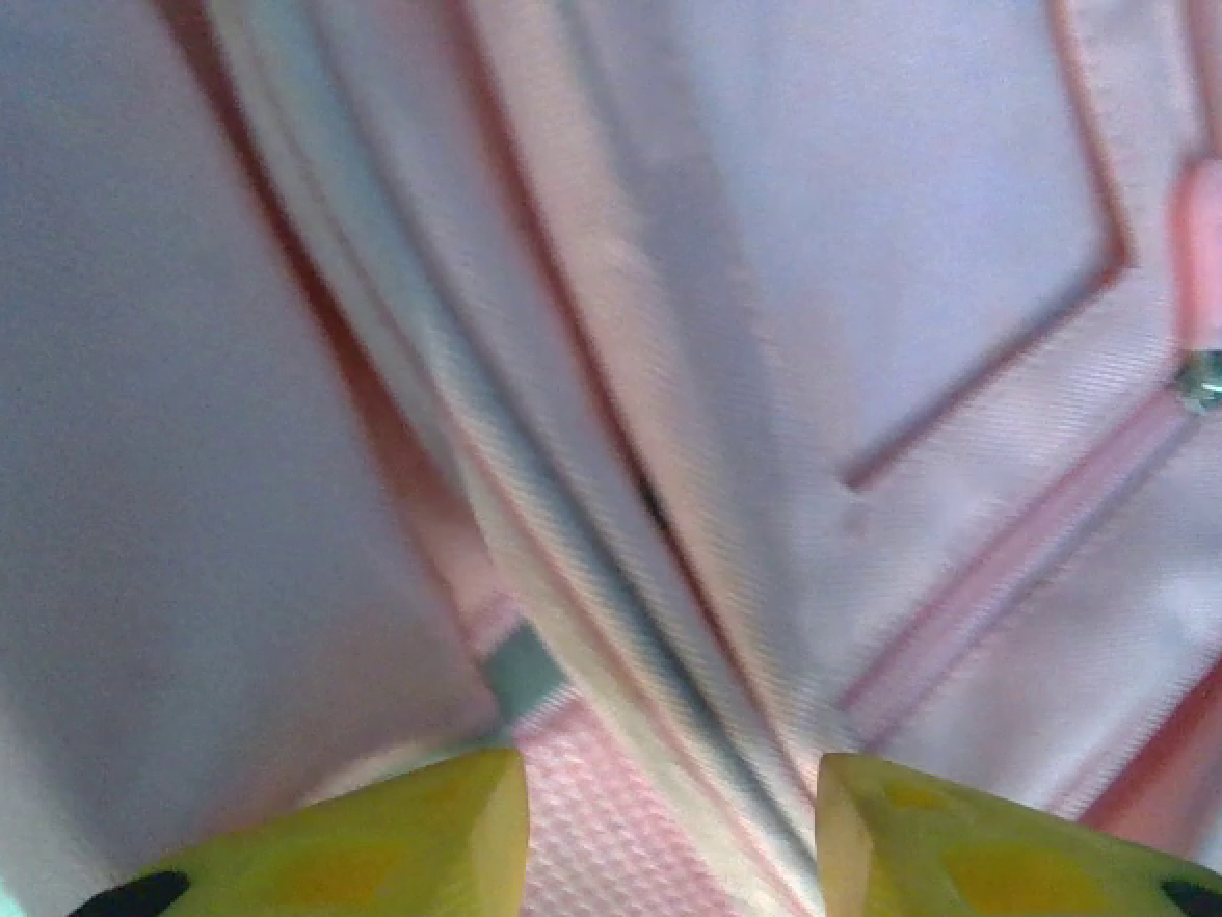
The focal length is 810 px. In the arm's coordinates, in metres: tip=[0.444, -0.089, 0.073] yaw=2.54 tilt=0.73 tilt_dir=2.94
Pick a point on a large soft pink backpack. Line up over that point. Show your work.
Large soft pink backpack: pixel (680, 396)
Where the gripper would land: (627, 765)
Offset right in the picture: about 0.010 m
Offset up in the picture: about 0.044 m
Picture right, in the arm's axes = (cos(yaw), sin(yaw)) = (cos(2.54), sin(2.54)) = (-0.824, 0.566)
Picture up, in the arm's axes = (-sin(yaw), cos(yaw)) = (-0.566, -0.824)
Move = offset right * picture right + offset up * picture up = 0.010 * (-0.824, 0.566) + 0.044 * (-0.566, -0.824) = (-0.033, -0.031) m
New position = tip + move = (0.444, -0.089) + (-0.033, -0.031) = (0.411, -0.120) m
Distance to move = sqrt((-0.033)^2 + (-0.031)^2) = 0.045 m
Lined up already (within 0.02 m)? 0.045 >= 0.02, so no
